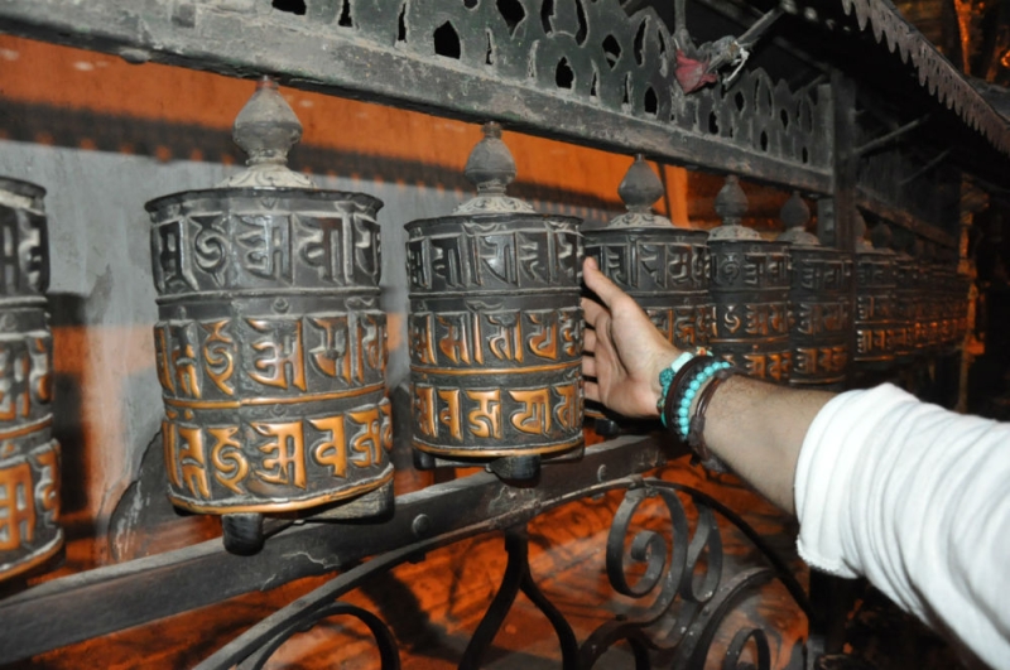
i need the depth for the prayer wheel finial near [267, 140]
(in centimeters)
86.3 cm

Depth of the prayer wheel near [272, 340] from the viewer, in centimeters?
82.6 cm

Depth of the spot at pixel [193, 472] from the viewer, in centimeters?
83.7 cm

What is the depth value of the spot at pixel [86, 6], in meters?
0.783 m

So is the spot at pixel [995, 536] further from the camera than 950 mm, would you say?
nope

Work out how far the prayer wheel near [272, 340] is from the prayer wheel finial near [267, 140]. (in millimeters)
181 mm

